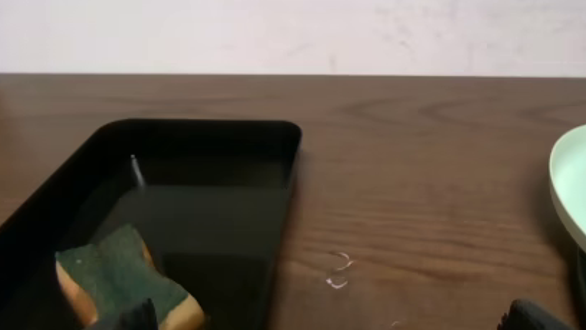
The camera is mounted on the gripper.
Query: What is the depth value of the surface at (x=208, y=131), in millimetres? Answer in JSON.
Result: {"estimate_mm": 426}
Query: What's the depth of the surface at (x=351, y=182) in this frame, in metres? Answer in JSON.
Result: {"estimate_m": 0.408}
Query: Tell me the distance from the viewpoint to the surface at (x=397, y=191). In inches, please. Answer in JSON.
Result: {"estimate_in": 15.5}
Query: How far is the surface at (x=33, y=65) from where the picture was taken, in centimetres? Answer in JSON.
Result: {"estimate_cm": 65.8}
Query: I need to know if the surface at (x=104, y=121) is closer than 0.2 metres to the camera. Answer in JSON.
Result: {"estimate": false}
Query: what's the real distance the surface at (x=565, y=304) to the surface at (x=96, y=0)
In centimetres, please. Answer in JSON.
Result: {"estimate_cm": 58.9}
